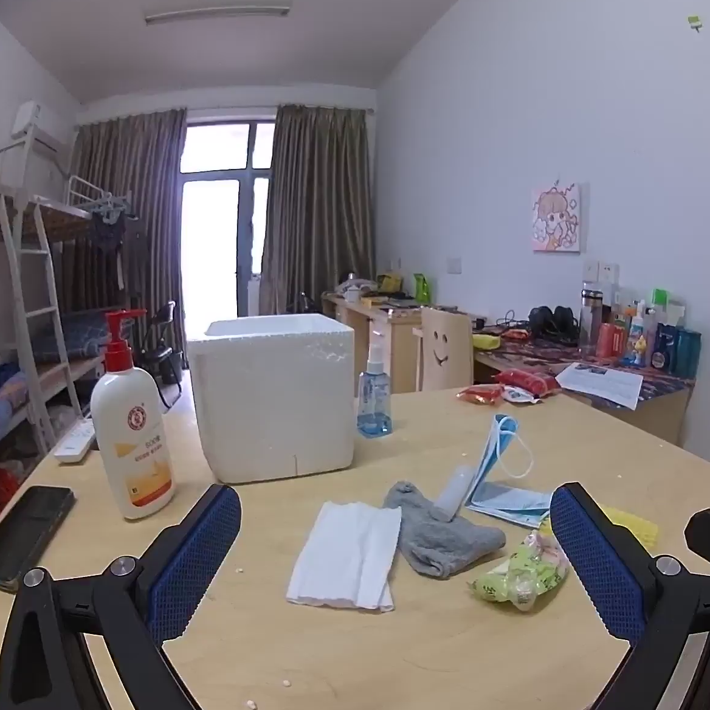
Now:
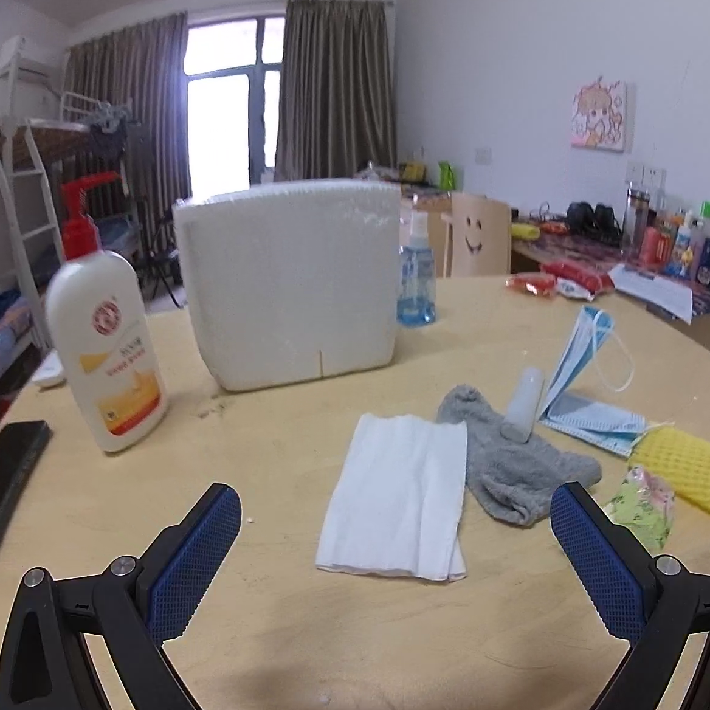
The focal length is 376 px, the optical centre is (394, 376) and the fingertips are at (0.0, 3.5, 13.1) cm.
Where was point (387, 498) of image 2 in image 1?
[338, 556]
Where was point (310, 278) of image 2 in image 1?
[287, 400]
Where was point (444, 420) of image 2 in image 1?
[386, 506]
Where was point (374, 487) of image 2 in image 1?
[329, 548]
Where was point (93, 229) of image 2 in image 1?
[128, 350]
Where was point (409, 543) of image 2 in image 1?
[352, 584]
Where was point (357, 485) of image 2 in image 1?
[318, 546]
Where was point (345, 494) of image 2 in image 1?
[309, 552]
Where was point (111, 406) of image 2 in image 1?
[135, 484]
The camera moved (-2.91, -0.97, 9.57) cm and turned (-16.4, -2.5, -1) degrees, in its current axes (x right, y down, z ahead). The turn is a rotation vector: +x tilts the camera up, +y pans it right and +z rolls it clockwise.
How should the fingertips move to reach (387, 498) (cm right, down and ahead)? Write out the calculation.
Same point in image 1: (338, 556)
Lens distortion: too large to triangulate
Depth by eye ≈ 20.3 cm
Right of the camera ≈ -0.4 cm
Down from the camera ≈ 6.8 cm
From the fingertips = (right, down, depth) − fingertips = (-0.4, 6.8, 20.3) − (0.0, 3.5, 13.1) = (-0.4, 3.3, 7.2) cm
Between the fingers? no
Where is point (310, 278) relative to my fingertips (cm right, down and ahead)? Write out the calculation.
Same point in image 1: (287, 400)
Lens distortion: too large to triangulate
Depth by eye ≈ 27.6 cm
Right of the camera ≈ -6.5 cm
Down from the camera ≈ -7.5 cm
From the fingertips = (right, down, depth) − fingertips = (-6.5, -7.5, 27.6) − (0.0, 3.5, 13.1) = (-6.5, -11.0, 14.5) cm
Between the fingers? no
